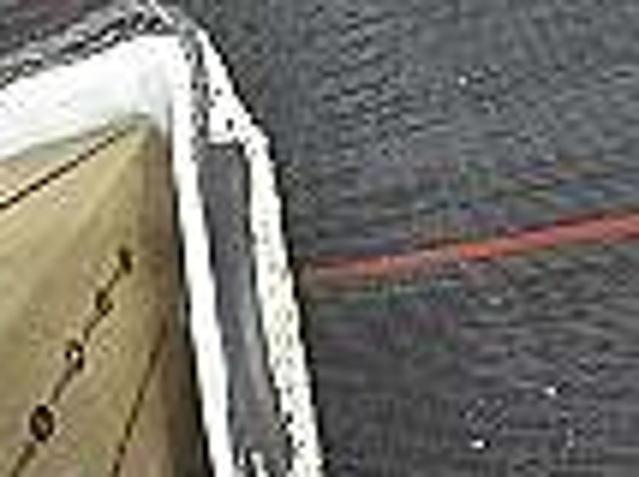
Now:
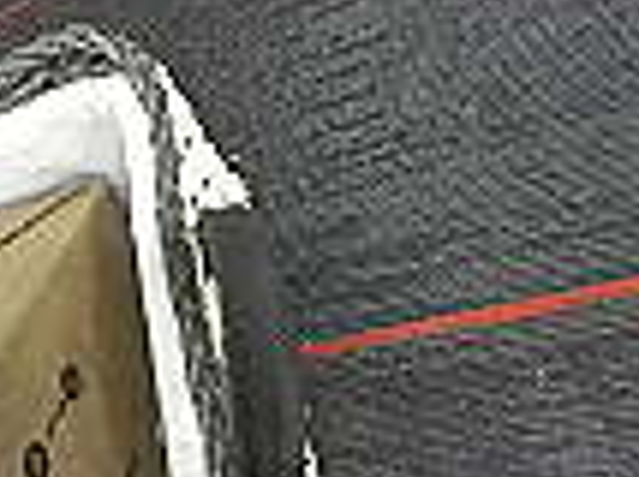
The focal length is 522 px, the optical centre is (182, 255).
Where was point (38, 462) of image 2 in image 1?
[104, 304]
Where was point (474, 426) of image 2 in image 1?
[436, 341]
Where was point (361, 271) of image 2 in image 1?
[355, 213]
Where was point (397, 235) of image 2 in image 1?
[388, 184]
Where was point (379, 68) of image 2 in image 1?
[387, 41]
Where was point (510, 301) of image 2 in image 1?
[477, 241]
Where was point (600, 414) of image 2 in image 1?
[537, 333]
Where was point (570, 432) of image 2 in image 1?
[512, 346]
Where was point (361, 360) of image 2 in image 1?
[349, 286]
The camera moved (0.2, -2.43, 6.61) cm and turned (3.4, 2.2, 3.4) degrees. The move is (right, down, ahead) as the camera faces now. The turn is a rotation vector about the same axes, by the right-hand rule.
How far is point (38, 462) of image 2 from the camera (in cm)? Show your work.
Same point in image 1: (104, 304)
Lens distortion: small
Corrected for the turn = (104, 304) rotated by (-3.4, -2.2, -3.4) degrees = (87, 341)
Disparity in y = 341 - 462 = -121 px
Pixels from centre = 341 - 255 = 86 px
Depth = (focal length * move down - pixels from centre * move ahead) / disparity = (522 * (-2.43) - 86 * 6.61) / (-121) = (-1268.46 - 568.46) / (-121) = -1836.92 / (-121) = 15.2 cm
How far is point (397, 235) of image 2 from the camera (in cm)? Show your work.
Same point in image 1: (388, 184)
Lens distortion: small
Corrected for the turn = (388, 184) rotated by (-3.4, -2.2, -3.4) degrees = (360, 205)
Disparity in x = 360 - 397 = -37 px
Pixels from centre = 360 - 182 = 178 px
Depth = (focal length * move right - pixels from centre * move ahead) / disparity = (522 * 0.2 - 178 * 6.61) / (-37) = (104.4 - 1176.58) / (-37) = -1072.18 / (-37) = 29.0 cm
